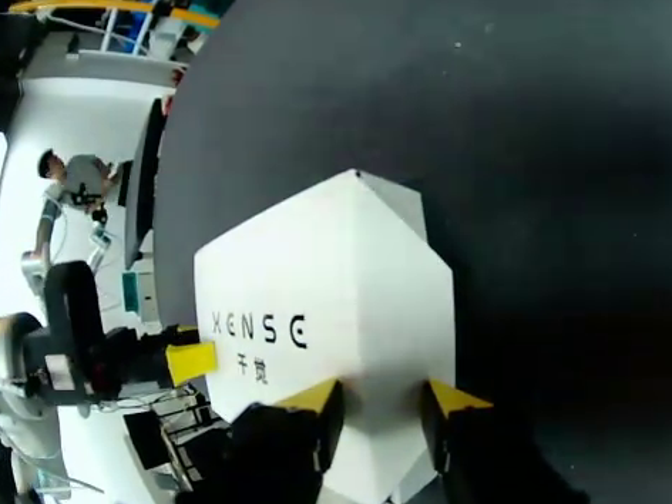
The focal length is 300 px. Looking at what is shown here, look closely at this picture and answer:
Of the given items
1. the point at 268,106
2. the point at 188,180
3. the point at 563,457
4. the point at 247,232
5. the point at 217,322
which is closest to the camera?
the point at 563,457

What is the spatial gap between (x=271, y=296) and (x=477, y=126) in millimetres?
124

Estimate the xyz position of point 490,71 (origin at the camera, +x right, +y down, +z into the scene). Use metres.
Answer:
(0.068, -0.086, 0.107)

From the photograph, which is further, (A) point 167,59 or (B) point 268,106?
(A) point 167,59

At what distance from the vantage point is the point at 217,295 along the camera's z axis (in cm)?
20.7

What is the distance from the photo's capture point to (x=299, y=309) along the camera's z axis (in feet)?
0.402

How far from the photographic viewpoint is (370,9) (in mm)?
161

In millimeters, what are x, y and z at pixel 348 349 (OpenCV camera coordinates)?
(4, 35, 102)

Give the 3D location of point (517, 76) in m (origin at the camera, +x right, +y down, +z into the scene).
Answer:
(0.077, -0.081, 0.098)

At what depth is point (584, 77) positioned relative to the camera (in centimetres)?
7.5

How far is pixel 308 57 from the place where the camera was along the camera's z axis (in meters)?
0.209

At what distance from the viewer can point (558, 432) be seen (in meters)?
0.083

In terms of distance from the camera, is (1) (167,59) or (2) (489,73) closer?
(2) (489,73)

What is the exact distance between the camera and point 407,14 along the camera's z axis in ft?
0.458

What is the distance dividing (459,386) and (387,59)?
0.605 feet

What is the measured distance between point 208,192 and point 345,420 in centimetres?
32.4

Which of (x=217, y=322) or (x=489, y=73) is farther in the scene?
(x=217, y=322)

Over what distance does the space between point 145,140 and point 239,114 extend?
46.46 inches

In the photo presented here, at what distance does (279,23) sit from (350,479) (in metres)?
0.391

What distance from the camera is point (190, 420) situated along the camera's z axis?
196.6 centimetres

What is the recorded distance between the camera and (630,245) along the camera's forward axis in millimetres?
69

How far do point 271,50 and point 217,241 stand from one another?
0.210 meters

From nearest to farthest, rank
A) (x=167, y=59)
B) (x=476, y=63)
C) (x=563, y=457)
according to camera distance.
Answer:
(x=563, y=457)
(x=476, y=63)
(x=167, y=59)
